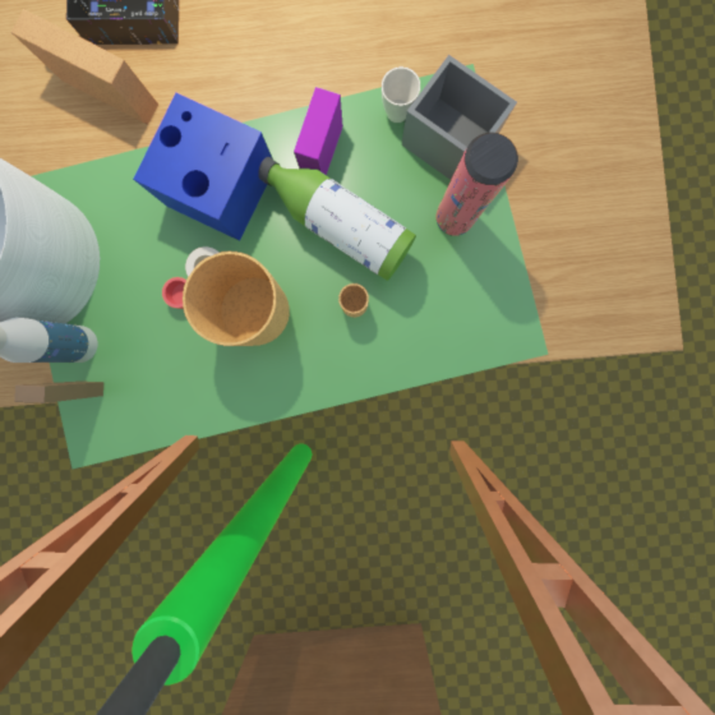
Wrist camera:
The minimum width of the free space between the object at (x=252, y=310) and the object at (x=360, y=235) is 3.1 in.
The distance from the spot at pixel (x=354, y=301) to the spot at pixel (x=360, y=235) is 3.6 in.
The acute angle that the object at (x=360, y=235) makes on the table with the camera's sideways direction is 34°.
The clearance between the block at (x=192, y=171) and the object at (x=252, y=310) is 1.9 in.
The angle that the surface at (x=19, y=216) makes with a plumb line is 1°.
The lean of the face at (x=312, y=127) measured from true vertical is 90°.
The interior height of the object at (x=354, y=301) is 1.3 in.
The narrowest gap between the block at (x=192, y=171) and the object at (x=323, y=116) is 1.5 in.
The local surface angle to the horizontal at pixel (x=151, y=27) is 90°.
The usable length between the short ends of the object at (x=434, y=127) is 3.5 in.
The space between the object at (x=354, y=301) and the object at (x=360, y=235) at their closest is 1.0 in.
